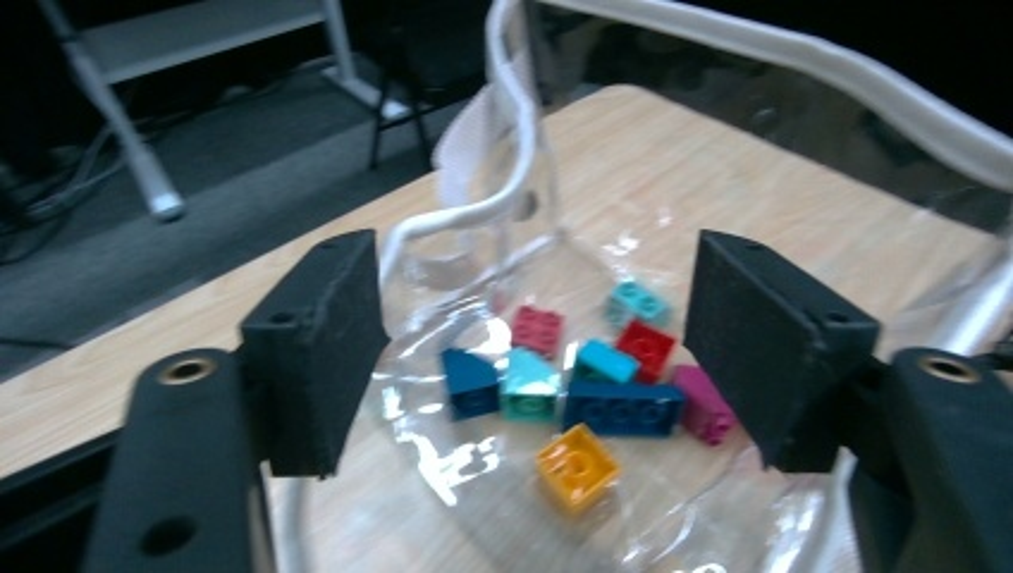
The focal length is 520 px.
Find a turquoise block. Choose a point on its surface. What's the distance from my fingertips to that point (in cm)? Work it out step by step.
Where the fingertips would meet: at (529, 264), depth ≈ 10.8 cm
Turquoise block: at (529, 387), depth ≈ 28.4 cm
Ahead = object depth - fingertip depth = 28.4 - 10.8 = 17.6 cm
Right of the fingertips ≈ 0.8 cm
Down from the fingertips ≈ 6.0 cm
Total distance = √(ahead² + right² + down²) = √(17.6² + 0.8² + 6.0²) = 18.6 cm
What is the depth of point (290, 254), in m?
0.408
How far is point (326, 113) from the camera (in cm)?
185.9
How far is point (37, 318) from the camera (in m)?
1.217
